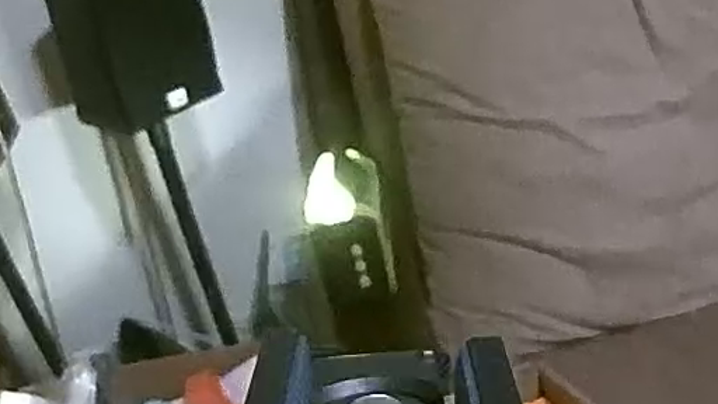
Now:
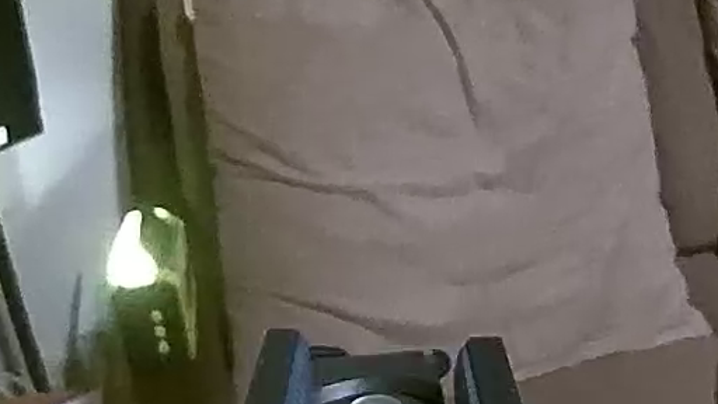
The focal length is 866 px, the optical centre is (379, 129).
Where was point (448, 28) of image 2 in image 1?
out of view
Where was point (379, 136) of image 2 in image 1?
[559, 69]
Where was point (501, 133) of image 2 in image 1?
[681, 63]
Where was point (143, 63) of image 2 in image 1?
[317, 17]
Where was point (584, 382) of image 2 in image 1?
out of view
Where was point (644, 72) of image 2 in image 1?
out of view
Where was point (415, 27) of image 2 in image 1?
out of view
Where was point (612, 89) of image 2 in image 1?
out of view
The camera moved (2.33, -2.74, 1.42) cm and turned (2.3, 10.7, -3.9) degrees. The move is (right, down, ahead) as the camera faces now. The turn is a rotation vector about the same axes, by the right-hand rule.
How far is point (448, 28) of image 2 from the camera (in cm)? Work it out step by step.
Match in image 1: out of view, so can't triangulate
Estimated depth ≈ 97.2 cm
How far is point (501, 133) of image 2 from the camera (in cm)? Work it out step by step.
Match in image 1: (681, 63)
Lens distortion: too large to triangulate
Estimated depth ≈ 95.0 cm
